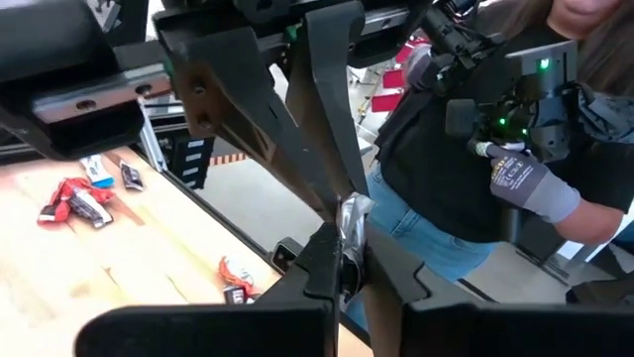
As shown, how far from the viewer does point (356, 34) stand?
138mm

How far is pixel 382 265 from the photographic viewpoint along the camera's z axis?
0.07 metres

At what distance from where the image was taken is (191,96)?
120 mm

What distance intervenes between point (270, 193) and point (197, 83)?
2102 mm

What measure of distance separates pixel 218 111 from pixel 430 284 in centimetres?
10.7

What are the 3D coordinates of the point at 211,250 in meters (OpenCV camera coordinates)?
(-0.171, 0.109, 0.505)

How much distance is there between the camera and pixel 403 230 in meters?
0.84

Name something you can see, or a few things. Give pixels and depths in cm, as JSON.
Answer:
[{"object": "dark candy bar", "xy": [351, 223], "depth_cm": 9.8}]

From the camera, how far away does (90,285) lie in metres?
0.39

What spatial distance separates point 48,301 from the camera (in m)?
0.36

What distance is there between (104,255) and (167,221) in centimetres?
10.7

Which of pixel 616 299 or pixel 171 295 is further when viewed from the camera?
pixel 616 299

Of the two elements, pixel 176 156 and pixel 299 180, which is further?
pixel 176 156

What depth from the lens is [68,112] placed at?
0.377 ft

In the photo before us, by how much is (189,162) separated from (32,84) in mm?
753

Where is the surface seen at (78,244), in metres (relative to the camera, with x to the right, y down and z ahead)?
(-0.326, 0.085, 0.429)

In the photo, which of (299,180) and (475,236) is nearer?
(299,180)

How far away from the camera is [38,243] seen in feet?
1.34
